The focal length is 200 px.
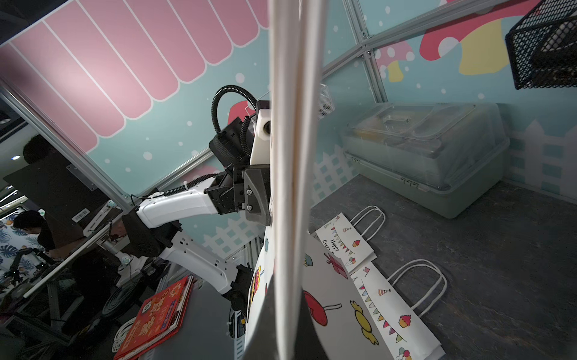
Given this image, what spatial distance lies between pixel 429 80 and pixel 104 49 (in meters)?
0.97

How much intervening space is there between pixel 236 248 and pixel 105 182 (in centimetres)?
53.5

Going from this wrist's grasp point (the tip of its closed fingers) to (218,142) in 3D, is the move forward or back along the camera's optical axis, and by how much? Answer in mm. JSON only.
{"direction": "forward", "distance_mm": 242}

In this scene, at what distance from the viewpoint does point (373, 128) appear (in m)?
0.66

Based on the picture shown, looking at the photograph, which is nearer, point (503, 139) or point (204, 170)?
point (503, 139)

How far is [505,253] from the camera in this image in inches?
16.38

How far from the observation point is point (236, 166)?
13.77 inches

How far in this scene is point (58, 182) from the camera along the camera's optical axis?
714 millimetres

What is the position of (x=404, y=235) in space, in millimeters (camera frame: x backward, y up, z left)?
(-556, -159, -332)

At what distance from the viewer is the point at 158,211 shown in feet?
1.36

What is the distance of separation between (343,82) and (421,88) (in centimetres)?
25.9

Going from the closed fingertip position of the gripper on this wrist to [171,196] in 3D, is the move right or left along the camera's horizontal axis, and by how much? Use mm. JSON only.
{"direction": "left", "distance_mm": 233}

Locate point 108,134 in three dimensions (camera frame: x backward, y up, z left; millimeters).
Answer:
(-662, 122, 576)

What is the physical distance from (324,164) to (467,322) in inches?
23.88

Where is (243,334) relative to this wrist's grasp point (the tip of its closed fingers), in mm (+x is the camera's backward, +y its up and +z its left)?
(-488, -381, 119)

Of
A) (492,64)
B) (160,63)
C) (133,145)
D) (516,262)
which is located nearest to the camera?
(516,262)

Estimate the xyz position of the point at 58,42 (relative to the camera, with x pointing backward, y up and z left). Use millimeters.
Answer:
(-567, 345, 636)

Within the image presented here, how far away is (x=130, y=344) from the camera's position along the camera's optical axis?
75.1cm

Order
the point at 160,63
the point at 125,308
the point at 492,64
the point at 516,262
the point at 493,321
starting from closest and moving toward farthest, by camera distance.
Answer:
the point at 493,321 < the point at 516,262 < the point at 492,64 < the point at 160,63 < the point at 125,308

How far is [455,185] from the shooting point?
1.534 feet

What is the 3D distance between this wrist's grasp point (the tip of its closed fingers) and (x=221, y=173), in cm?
36.1

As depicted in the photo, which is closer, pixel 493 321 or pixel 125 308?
pixel 493 321

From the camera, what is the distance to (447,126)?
1.538 feet

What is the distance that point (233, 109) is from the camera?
0.72 meters

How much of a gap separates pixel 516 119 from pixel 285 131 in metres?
0.68

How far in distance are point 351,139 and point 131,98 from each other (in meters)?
0.76
